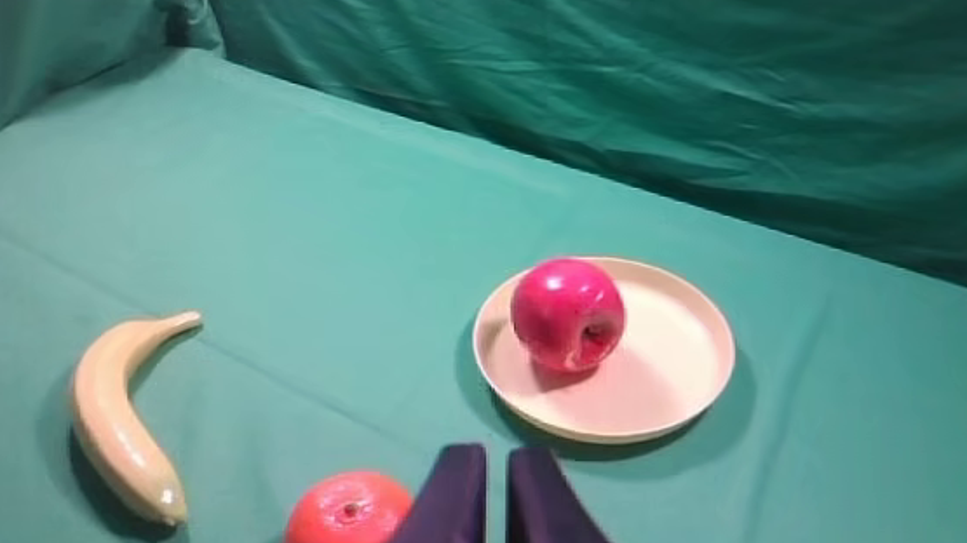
Ignore everything else; how wide is the magenta-red apple near (570, 315)? Answer: 76 millimeters.
Give me the range from the camera to the magenta-red apple near (570, 315). Answer: 571 millimeters.
Tell me the distance from the viewpoint to the pale yellow plate near (682, 359). Answer: 628 millimeters.
